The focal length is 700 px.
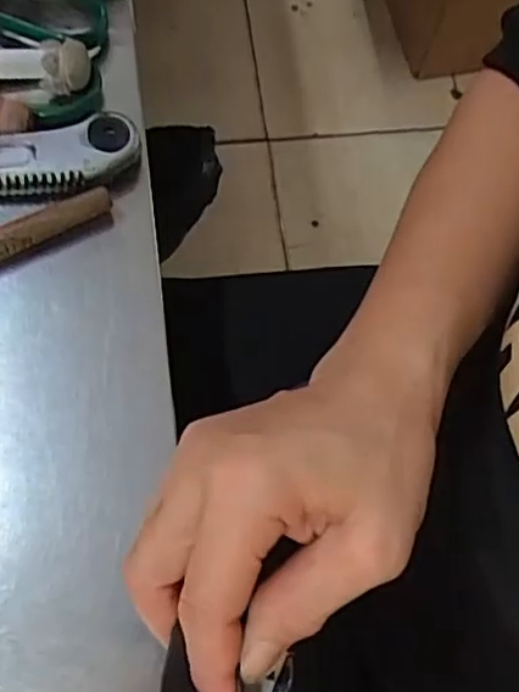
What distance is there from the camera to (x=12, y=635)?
31.6 centimetres

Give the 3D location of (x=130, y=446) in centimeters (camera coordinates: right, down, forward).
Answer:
(-6.6, 5.2, 35.6)

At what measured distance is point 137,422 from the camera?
0.361 metres

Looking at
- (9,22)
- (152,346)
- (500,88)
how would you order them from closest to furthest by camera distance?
1. (500,88)
2. (152,346)
3. (9,22)

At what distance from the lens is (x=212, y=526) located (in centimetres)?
21.0

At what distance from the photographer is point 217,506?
0.210 m

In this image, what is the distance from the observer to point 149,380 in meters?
0.371

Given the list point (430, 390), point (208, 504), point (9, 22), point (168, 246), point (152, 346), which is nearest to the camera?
point (208, 504)

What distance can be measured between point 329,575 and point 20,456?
0.194 metres

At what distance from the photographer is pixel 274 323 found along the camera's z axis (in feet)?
1.769

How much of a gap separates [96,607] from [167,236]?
0.616 m

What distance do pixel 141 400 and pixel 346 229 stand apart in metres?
1.083

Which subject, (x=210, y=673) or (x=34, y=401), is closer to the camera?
(x=210, y=673)

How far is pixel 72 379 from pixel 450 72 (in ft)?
4.383

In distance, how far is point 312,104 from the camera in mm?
1444

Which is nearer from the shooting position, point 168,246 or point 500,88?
point 500,88

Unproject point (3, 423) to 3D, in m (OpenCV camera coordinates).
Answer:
(-0.132, 0.040, 0.353)

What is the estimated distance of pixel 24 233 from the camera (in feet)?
1.247

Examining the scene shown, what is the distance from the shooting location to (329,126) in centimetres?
146.8

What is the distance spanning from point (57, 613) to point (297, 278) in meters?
0.326

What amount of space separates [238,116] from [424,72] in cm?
40.3

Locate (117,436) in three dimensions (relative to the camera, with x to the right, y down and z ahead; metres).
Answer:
(-0.074, 0.047, 0.358)

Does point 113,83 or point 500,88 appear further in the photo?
point 113,83
